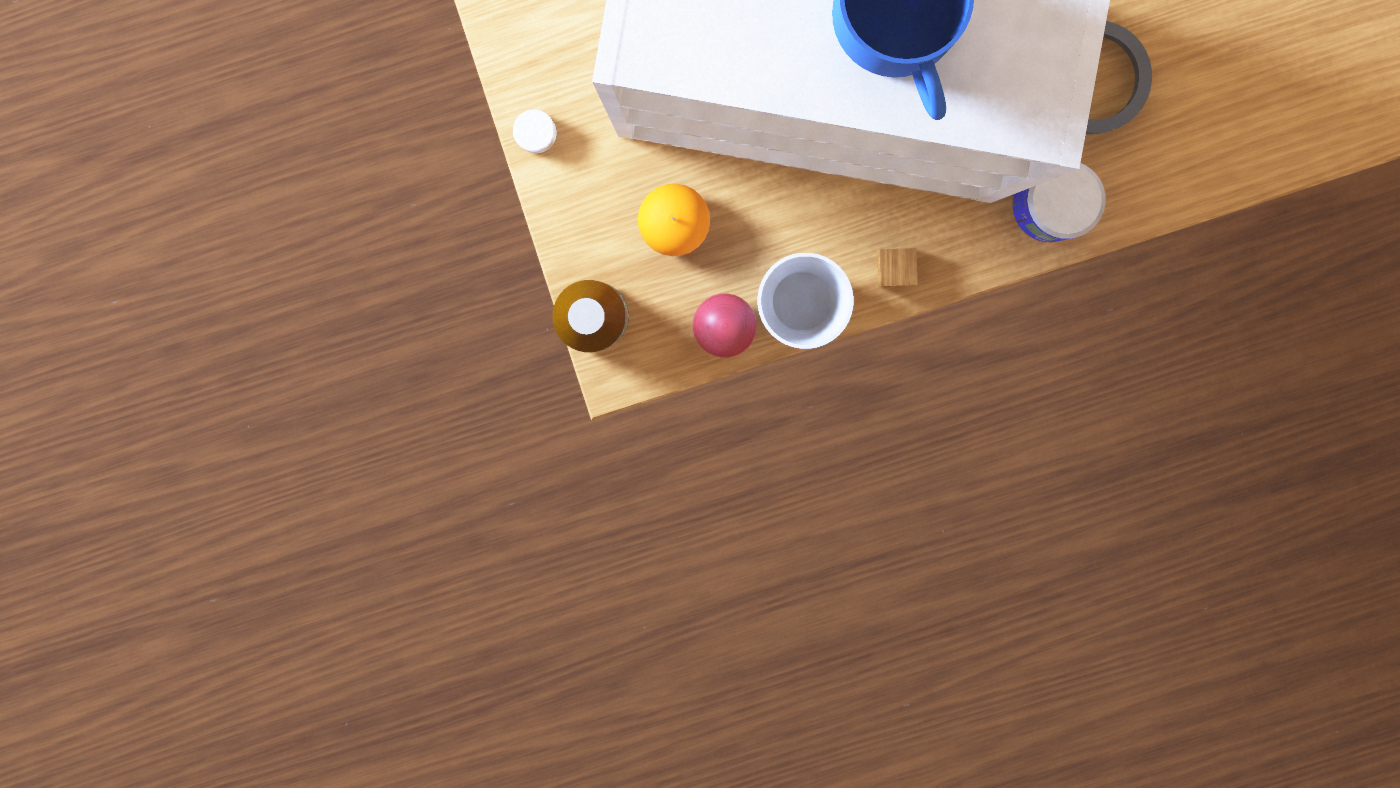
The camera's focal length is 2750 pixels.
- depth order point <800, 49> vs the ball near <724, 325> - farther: ball near <724, 325>
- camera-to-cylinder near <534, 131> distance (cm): 241
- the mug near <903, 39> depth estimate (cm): 186
